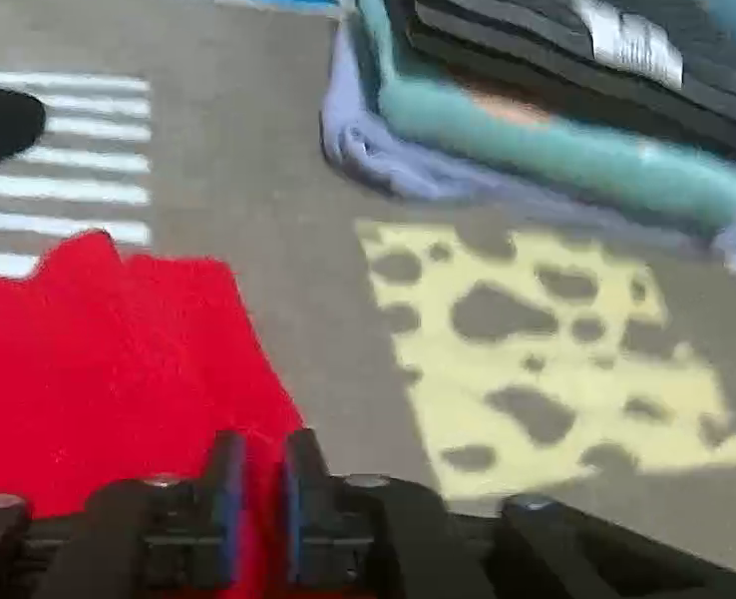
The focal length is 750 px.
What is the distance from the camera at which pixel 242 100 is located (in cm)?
35.3

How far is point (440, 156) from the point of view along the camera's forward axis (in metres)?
0.33

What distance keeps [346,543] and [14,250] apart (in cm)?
18.1

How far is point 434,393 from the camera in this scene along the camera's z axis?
23.9cm

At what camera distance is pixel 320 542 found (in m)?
0.10

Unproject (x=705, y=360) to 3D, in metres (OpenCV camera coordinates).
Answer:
(0.147, 0.027, 0.297)

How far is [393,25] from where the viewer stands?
318 mm

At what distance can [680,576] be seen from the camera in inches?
3.06

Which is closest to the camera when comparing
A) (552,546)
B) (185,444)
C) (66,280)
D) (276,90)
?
(552,546)

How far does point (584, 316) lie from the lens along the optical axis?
0.29 meters

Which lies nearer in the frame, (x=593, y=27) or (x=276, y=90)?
(x=593, y=27)

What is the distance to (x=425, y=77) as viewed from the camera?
0.30 m

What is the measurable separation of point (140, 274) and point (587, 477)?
15.6 centimetres

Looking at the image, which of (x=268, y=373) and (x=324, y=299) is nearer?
(x=268, y=373)

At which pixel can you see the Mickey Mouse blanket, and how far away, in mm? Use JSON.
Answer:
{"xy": [262, 152], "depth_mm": 320}

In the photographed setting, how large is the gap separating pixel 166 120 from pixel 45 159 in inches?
2.57

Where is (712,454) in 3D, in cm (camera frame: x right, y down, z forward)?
(13.1, 5.8, 25.4)

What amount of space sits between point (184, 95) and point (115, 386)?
19.6 centimetres
